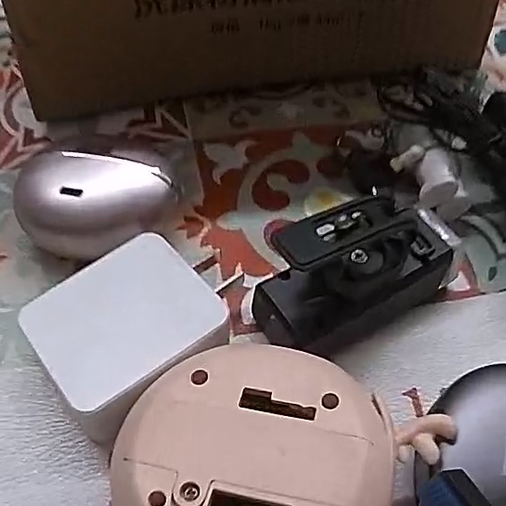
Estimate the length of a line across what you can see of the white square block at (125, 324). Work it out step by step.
Real span: about 5.3 cm
Edge pixels: (57, 388), (188, 266)
Apparent span = sqrt((188 - 57)^2 + (388 - 266)^2) = 179 px
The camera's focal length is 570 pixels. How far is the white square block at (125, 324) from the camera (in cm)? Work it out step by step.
Distance from the camera = focal length * real span / apparent span = 570 * 5.3 / 179 = 16.9 cm
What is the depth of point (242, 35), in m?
0.220
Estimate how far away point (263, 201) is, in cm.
21.5
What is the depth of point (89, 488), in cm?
16.0
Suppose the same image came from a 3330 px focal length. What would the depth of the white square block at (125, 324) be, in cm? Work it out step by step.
Distance from the camera = focal length * real span / apparent span = 3330 * 5.3 / 179 = 98.6 cm
